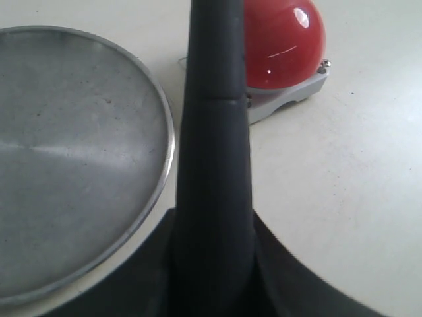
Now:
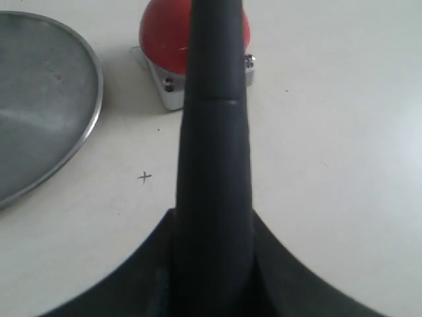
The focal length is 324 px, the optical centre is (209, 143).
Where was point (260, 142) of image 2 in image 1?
[347, 152]
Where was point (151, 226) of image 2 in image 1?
hidden
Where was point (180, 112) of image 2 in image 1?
[253, 128]
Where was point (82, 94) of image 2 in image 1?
[143, 119]
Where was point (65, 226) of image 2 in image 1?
hidden
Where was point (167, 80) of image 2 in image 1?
[247, 96]
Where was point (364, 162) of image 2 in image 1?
out of view
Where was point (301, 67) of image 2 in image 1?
[361, 66]
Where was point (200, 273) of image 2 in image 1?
on the gripper
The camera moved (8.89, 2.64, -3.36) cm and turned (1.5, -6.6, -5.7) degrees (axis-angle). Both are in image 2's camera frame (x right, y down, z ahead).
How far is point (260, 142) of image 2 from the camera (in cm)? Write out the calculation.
Same point in image 1: (347, 152)
Lens distortion: small
With the camera's turn undone = (347, 152) rotated by (-1.5, 6.6, 5.7) degrees = (392, 178)
Parallax in x = 392 - 260 = 132 px
Pixels from centre = 392 - 209 = 183 px
Depth = (focal length · move right - pixels from centre · move ahead) / parallax = (324 · 8.89 - 183 · (-3.36)) / 132 = (2880.36 - (-614.88)) / 132 = 3495.24 / 132 = 26.5 cm
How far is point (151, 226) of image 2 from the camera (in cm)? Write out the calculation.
Same point in image 1: hidden, so can't triangulate
Depth by eye ≈ 23.0 cm
